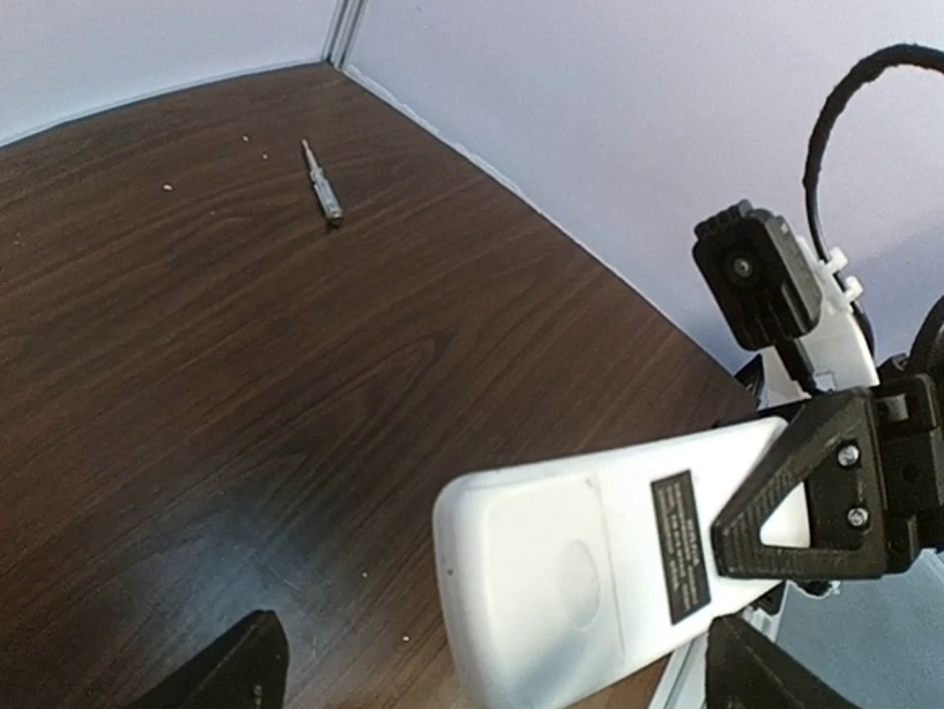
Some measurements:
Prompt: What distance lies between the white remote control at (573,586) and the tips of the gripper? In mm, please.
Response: 22 mm.

